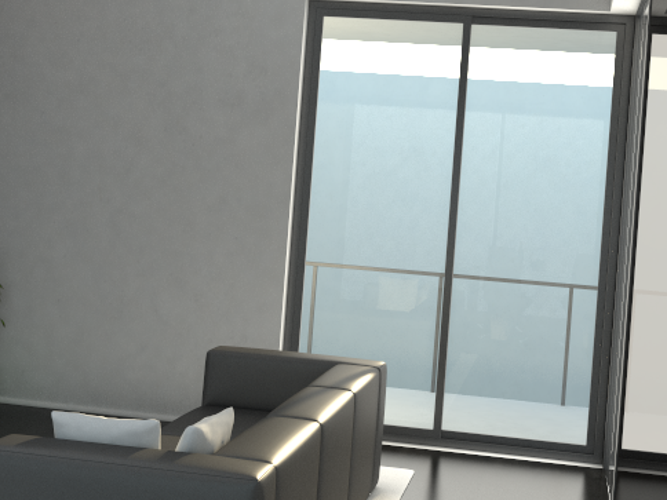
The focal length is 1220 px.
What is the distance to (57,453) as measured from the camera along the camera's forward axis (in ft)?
12.6

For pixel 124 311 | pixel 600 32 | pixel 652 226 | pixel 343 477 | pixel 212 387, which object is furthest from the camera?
pixel 124 311

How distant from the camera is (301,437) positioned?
4.36 m

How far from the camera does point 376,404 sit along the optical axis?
6.07 metres

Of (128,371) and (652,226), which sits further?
(128,371)

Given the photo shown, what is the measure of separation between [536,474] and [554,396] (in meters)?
0.62

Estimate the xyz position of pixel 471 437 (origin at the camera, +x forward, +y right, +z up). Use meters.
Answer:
(7.53, 0.85, -1.14)

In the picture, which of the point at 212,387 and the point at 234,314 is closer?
the point at 212,387

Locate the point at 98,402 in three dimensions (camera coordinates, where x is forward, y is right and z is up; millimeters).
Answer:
(7841, -1489, -966)

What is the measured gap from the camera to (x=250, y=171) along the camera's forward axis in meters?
7.60

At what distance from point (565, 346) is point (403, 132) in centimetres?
163

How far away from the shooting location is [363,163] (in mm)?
7568

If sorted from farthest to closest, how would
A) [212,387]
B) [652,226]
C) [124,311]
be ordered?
[124,311] > [212,387] > [652,226]

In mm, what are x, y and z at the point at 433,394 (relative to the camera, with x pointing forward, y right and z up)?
(7549, 614, -884)

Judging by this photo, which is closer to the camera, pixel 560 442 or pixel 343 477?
pixel 343 477

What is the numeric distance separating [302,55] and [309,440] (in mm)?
3645

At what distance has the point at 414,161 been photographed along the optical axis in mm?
7511

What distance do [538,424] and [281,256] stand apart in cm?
187

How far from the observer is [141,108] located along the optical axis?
7.71 meters

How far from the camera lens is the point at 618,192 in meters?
7.29

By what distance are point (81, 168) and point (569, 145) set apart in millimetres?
3069

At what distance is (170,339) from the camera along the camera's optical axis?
774 cm

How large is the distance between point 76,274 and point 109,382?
71cm
